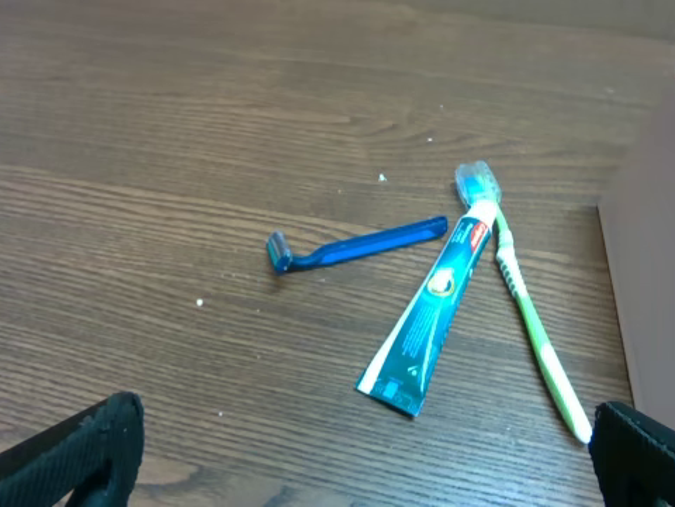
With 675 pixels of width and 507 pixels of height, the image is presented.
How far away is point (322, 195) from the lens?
32.0 centimetres

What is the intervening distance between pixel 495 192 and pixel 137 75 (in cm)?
33.7

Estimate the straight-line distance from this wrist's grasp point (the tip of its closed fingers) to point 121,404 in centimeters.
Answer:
4.8

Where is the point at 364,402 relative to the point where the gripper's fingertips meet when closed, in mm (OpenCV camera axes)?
(7, 39, 128)

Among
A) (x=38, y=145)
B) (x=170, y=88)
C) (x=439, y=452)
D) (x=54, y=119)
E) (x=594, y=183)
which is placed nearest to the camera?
(x=439, y=452)

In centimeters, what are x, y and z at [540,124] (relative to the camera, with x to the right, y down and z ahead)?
(17.5, -11.0, 37.9)

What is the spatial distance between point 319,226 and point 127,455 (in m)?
0.22

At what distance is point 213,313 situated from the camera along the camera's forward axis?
258 millimetres

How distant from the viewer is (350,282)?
0.888 feet

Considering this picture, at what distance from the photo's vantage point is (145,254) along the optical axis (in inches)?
11.28

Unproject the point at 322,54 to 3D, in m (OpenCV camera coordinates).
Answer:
(-0.014, -0.198, 0.456)

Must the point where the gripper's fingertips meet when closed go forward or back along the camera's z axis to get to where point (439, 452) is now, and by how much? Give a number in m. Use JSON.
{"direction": "forward", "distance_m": 0.111}

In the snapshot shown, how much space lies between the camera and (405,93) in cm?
40.9

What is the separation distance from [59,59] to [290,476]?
44.1cm

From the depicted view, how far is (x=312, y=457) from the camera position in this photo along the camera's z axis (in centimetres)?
20.7

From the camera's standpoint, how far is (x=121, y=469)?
90mm

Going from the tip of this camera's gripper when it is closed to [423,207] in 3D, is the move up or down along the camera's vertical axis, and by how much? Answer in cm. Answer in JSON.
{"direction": "up", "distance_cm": 6.6}

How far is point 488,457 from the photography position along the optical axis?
0.670 ft

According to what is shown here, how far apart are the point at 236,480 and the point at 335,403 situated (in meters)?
0.06

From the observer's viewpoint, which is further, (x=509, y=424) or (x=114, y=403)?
(x=509, y=424)

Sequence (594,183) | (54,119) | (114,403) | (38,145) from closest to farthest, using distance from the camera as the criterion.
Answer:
(114,403) → (594,183) → (38,145) → (54,119)

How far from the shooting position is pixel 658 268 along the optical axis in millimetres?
217

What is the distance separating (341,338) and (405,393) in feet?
0.15

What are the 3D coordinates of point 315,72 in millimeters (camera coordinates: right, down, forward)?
(-20, -170, 433)

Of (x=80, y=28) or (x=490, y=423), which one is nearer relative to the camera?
(x=490, y=423)

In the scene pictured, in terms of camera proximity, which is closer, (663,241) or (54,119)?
(663,241)

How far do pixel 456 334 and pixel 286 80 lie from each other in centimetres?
29.0
